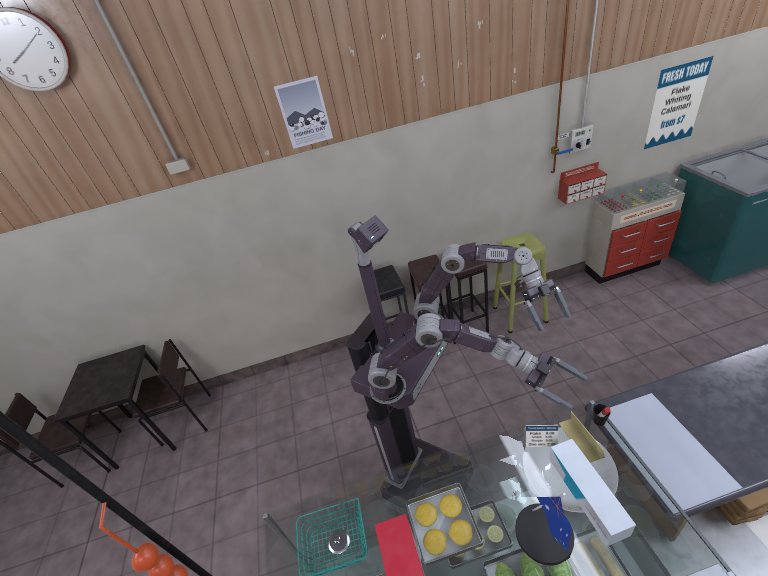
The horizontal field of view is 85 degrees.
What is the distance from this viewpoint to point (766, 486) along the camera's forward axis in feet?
4.284

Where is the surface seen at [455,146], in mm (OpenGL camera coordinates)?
(496, 982, -2914)

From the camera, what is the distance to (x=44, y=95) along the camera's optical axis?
218.4cm

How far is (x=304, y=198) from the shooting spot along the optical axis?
285.9cm

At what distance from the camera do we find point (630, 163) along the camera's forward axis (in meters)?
3.375

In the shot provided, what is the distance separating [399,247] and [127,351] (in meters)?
2.212

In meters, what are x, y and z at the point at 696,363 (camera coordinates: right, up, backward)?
(2.248, -0.543, -3.018)

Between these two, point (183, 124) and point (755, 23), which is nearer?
point (183, 124)

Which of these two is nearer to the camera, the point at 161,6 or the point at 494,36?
the point at 161,6

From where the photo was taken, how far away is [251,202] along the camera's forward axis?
278.3 cm

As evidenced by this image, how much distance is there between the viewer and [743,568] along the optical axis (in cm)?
139.6

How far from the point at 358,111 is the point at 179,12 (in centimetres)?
104.9

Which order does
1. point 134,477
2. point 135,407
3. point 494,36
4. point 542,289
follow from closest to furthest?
point 542,289 < point 494,36 < point 135,407 < point 134,477

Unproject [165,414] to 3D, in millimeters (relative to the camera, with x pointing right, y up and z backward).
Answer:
(-1837, -1064, -3528)

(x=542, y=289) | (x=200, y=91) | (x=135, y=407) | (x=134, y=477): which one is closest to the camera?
(x=542, y=289)

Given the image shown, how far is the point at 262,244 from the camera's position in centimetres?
298.1

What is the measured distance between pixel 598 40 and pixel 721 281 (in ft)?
7.551

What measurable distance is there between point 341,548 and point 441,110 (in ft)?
8.214

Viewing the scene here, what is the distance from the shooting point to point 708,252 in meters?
3.455

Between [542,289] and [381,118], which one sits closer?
[542,289]

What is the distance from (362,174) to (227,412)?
2193mm

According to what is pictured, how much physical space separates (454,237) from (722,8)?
91.52 inches

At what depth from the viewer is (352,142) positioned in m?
2.719
